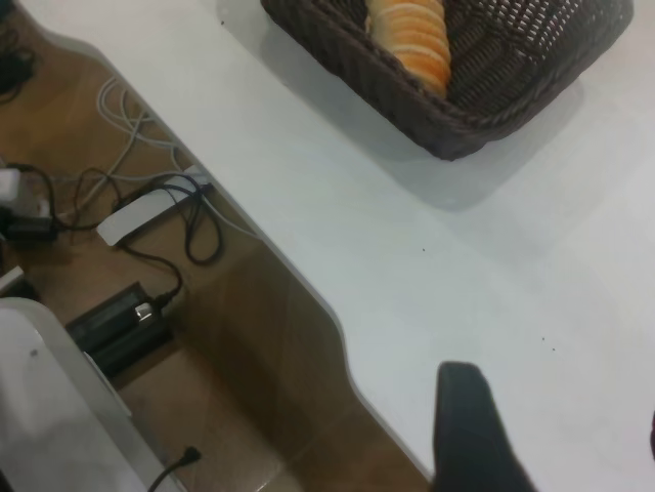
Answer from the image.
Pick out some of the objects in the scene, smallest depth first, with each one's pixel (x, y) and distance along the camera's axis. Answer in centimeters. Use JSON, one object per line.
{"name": "bread roll", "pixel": [413, 31], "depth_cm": 46.9}
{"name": "brown wicker basket", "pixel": [512, 58], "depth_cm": 53.4}
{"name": "black cable", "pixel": [191, 455], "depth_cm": 56.4}
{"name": "white plastic container", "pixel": [63, 429], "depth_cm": 68.2}
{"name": "black power adapter", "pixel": [126, 327], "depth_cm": 121.6}
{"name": "white power strip", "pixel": [136, 214], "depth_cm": 138.4}
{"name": "white cable", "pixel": [122, 121], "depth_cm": 150.8}

